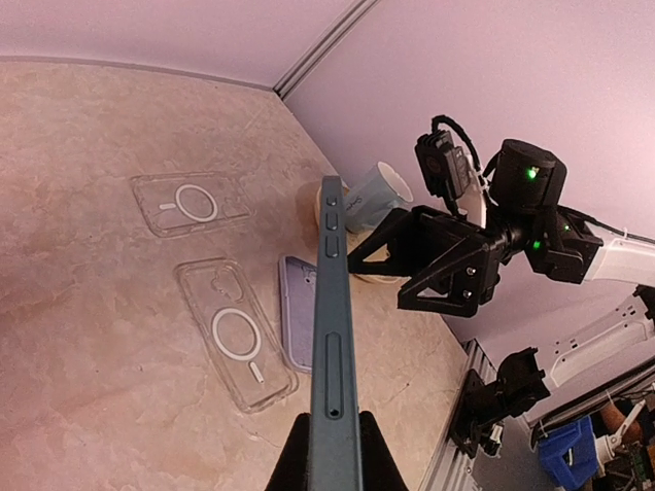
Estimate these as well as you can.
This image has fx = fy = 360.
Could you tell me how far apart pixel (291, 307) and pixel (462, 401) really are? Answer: I'd say 35.6 cm.
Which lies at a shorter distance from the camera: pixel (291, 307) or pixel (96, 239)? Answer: Pixel (96, 239), I think.
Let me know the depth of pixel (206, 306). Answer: Approximately 33.2 cm.
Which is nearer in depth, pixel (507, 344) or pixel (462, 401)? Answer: Should be pixel (462, 401).
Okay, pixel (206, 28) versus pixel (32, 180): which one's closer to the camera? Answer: Looks like pixel (32, 180).
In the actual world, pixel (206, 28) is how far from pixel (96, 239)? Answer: ~43.3 cm
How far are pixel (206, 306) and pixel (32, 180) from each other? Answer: Estimated: 21.1 cm.
